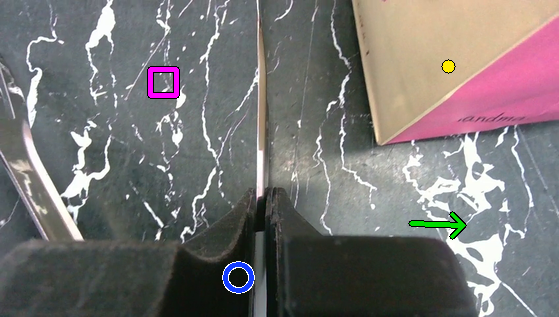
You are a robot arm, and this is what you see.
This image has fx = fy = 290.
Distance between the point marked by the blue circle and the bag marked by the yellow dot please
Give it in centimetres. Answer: around 8.0 cm
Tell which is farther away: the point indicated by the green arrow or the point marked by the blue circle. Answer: the point indicated by the green arrow
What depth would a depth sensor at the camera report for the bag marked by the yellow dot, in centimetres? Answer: around 6.8 cm
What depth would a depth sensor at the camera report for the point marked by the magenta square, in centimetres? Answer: around 16.5 cm
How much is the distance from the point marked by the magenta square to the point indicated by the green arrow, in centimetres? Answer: around 18.2 cm
